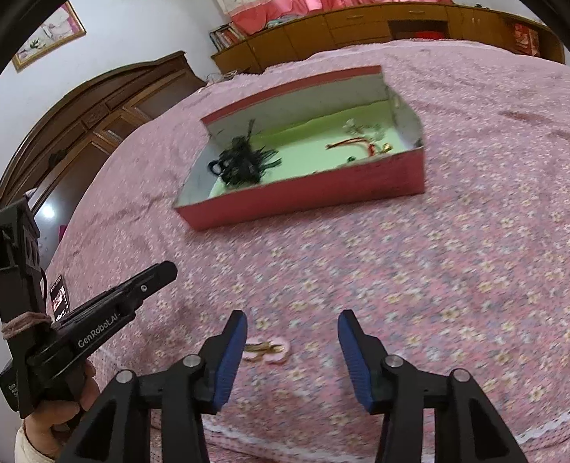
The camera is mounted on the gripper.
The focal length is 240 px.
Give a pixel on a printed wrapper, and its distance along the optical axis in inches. I can't answer that: there isn't a printed wrapper in the photo.
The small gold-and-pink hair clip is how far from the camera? 6.4 in.
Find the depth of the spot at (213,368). 2.8 in.
